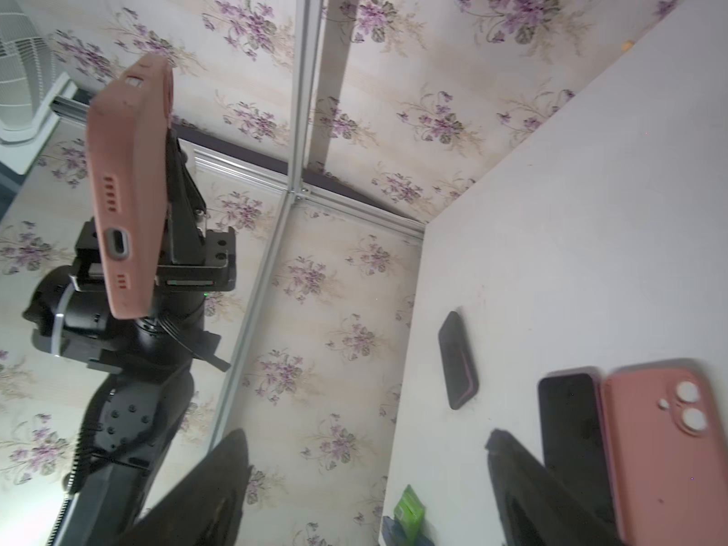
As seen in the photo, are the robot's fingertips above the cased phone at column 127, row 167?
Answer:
no
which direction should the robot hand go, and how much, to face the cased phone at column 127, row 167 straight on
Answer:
6.7 centimetres left; 7.4 centimetres up
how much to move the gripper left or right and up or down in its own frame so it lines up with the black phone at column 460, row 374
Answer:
15.6 centimetres right; 27.1 centimetres down
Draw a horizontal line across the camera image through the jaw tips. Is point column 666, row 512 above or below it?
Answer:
below
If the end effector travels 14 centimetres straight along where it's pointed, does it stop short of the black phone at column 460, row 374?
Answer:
yes
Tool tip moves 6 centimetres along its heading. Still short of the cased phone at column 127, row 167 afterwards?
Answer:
no
